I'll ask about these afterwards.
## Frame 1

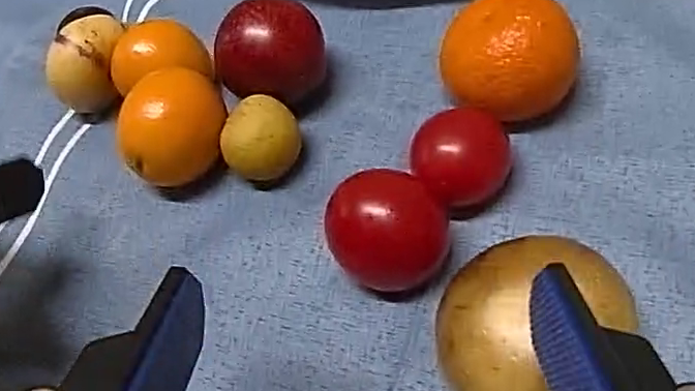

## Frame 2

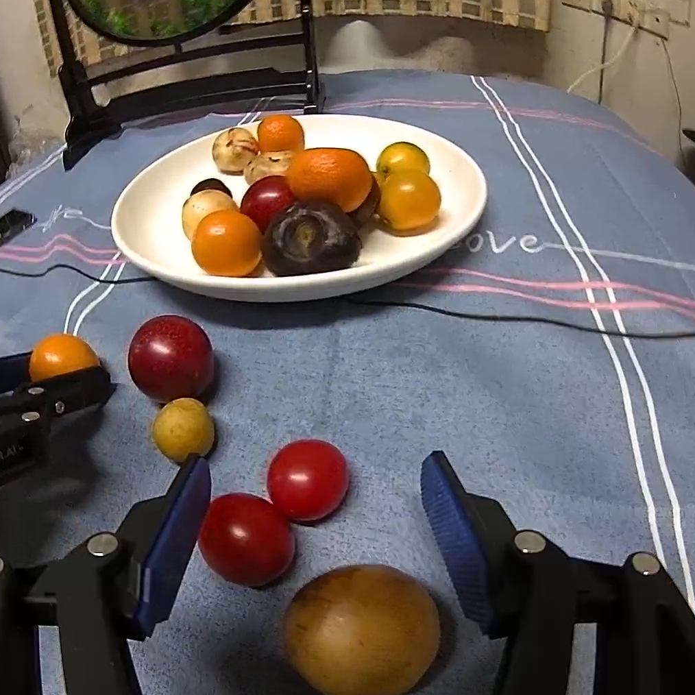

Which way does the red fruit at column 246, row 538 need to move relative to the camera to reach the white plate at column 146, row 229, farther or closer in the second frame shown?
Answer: farther
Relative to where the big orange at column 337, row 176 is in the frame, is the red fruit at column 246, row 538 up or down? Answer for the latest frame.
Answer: down
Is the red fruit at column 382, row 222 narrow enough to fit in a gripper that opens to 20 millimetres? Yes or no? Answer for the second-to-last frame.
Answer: no
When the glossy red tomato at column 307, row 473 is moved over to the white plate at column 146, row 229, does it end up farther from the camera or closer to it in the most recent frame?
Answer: farther
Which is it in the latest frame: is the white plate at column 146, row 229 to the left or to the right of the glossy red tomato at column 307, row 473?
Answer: left
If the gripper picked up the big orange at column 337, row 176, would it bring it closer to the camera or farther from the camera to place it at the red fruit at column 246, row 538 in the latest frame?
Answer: closer
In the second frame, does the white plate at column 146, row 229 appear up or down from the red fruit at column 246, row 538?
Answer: up
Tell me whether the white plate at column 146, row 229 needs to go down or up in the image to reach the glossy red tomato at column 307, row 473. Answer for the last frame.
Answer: down
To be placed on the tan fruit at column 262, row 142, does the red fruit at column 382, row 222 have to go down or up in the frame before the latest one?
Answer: up
